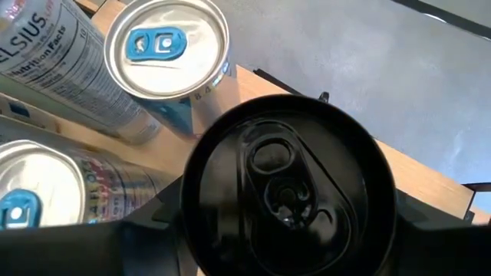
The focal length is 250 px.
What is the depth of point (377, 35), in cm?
112.8
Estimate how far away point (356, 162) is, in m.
0.08
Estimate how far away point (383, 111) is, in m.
1.03
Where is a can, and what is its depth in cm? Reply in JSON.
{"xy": [55, 77], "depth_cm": 11.8}
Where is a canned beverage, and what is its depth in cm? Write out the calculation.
Location: (171, 66)
Edge pixels: (137, 100), (222, 14)
Span in the image = sqrt((222 - 137)^2 + (100 - 14)^2) = 121 px
Physical span: about 5.1 cm
Distance from the camera = focal length * physical span / span in the image = 250 * 5.1 / 121 = 10.5 cm
